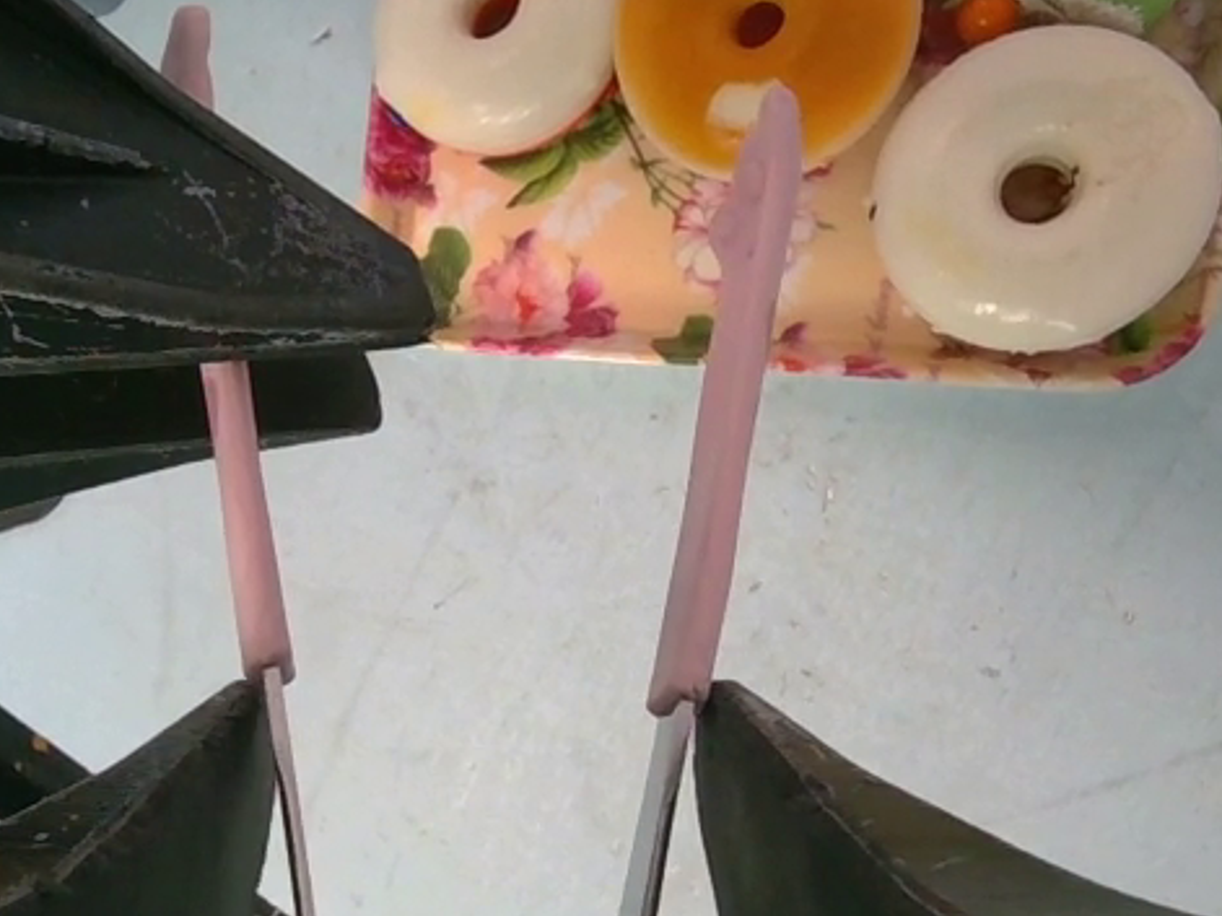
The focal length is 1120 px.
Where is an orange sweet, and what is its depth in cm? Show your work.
Position in the image: (738, 16)
Edges: (616, 63), (909, 63)
Size in pixels = 909 - 616 = 293 px
Real size ≈ 6.7 cm
Depth = focal length × real size / size in pixels = 1120 × 6.7 / 293 = 25.6 cm
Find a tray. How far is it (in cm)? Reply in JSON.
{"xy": [553, 234], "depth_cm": 30.9}
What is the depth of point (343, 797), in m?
0.34
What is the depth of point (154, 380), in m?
0.15
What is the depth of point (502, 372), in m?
0.32
